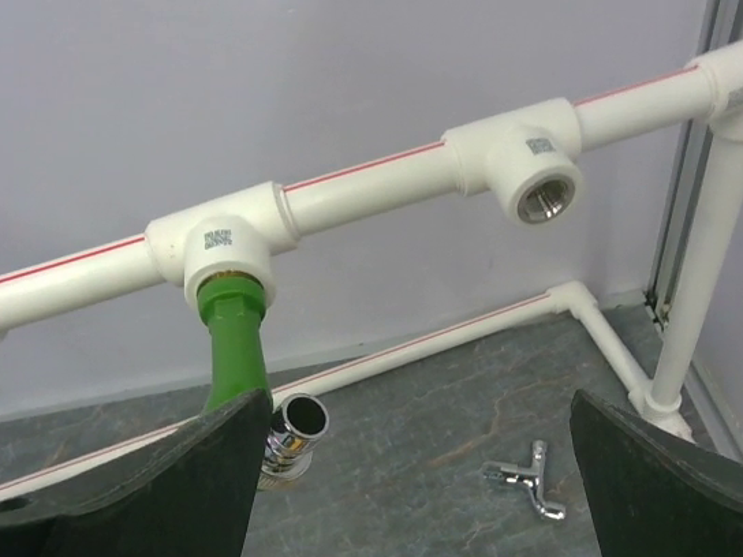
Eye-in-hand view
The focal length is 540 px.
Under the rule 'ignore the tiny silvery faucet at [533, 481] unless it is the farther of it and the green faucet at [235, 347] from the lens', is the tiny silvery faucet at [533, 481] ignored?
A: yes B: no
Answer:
B
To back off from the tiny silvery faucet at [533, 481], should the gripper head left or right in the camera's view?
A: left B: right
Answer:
A
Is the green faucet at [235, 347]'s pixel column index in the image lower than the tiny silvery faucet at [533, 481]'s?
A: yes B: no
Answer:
A
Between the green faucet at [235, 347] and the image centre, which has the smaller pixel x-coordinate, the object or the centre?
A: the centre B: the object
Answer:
B
